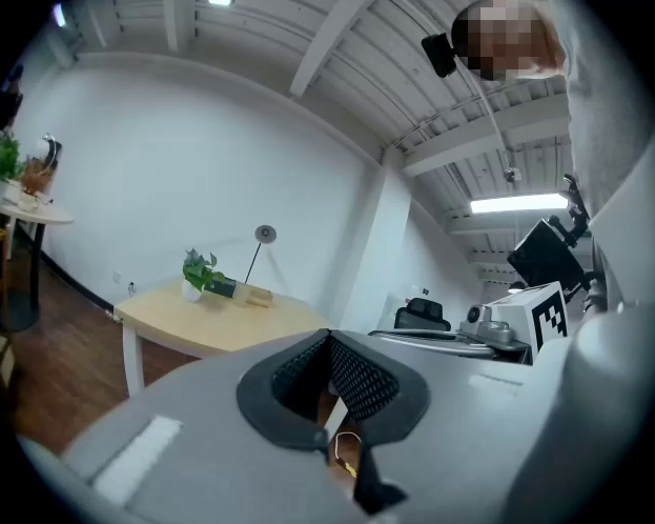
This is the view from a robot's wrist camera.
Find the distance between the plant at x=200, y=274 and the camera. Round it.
0.5 metres.
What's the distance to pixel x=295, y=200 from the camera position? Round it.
1.4 metres.
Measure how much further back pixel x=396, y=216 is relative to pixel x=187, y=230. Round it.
0.7 metres.
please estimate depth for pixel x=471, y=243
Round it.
3.3 metres.
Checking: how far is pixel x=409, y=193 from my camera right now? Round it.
1.8 metres.
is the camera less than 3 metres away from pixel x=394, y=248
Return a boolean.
True
